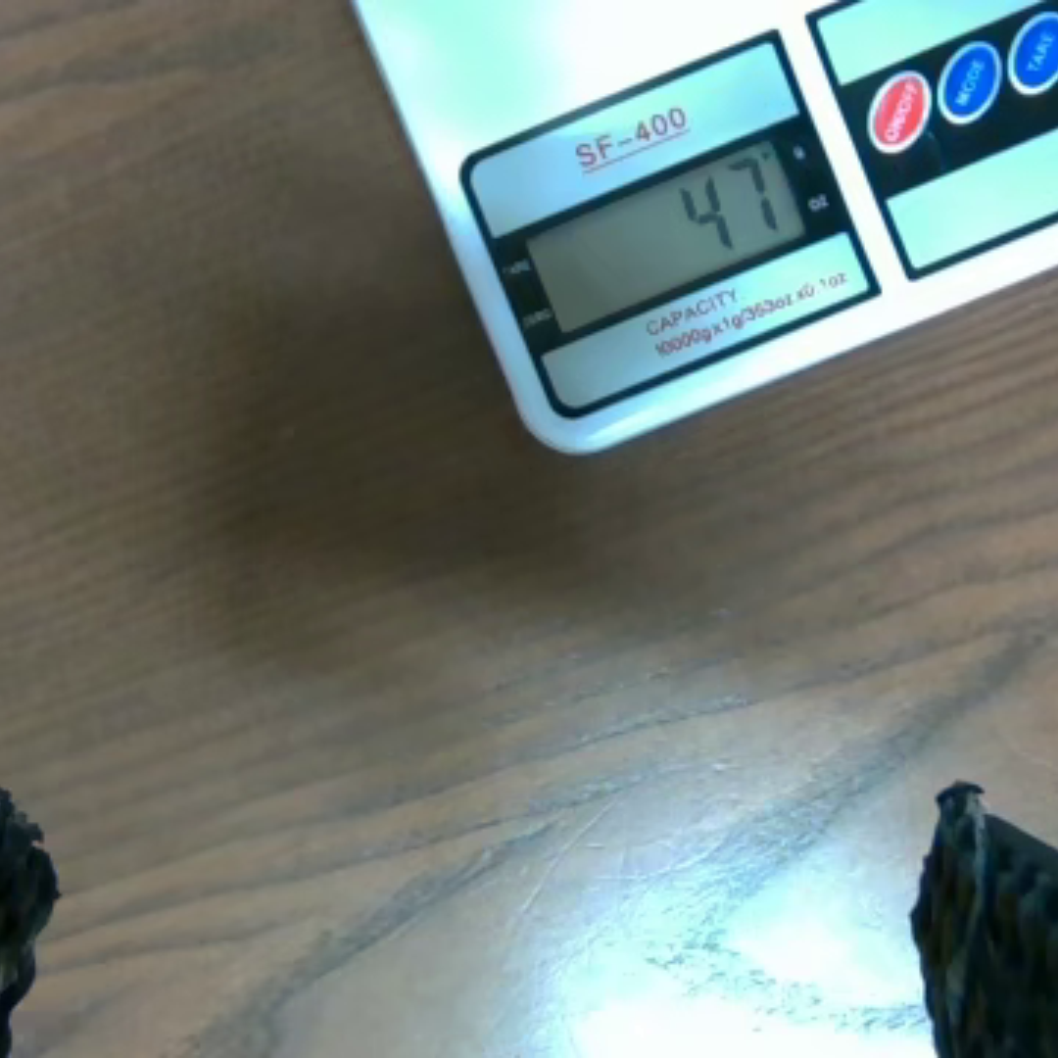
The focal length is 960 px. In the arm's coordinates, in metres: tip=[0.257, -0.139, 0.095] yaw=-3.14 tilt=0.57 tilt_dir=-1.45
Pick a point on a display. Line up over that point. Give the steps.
Display: at (689, 251)
Spot straight below the gripper: (512, 746)
Error right in the image ≈ 0.034 m
Error up in the image ≈ 0.097 m
Image right, in the arm's axes = (cos(yaw), sin(yaw)) = (cos(-3.14), sin(-3.14)) = (-1.000, -0.002)
Image up, in the arm's axes = (-sin(yaw), cos(yaw)) = (0.002, -1.000)
Move = error right × image right + error up × image up = 0.034 × (-1.000, -0.002) + 0.097 × (0.002, -1.000) = (-0.034, -0.097) m
Goal = tip + move = (0.257, -0.139) + (-0.034, -0.097) = (0.223, -0.236) m
Length of the move = √((-0.034)² + (-0.097)²) = 0.103 m
Already lined up (within 0.02 m)? 0.103 ≥ 0.02, so no
